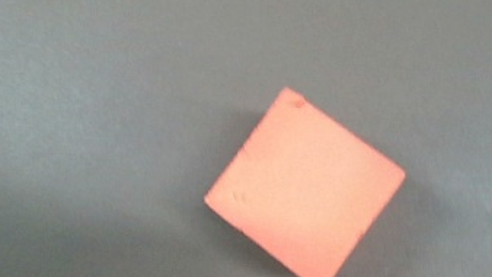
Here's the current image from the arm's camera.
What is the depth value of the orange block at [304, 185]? That's 9.3in.
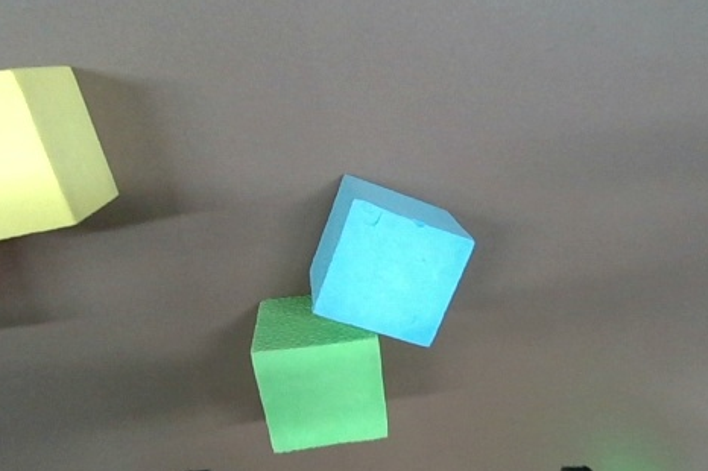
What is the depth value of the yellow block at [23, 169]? That's 9.1in.
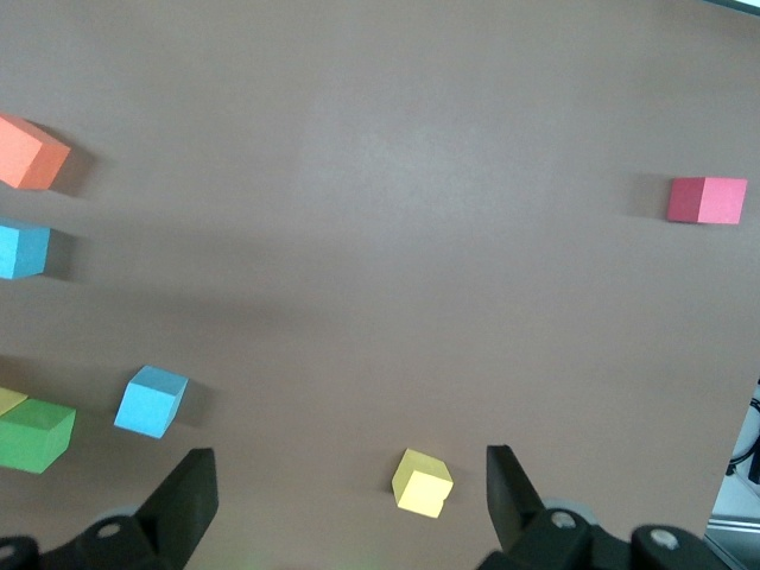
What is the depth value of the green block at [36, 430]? That's 21.9in.
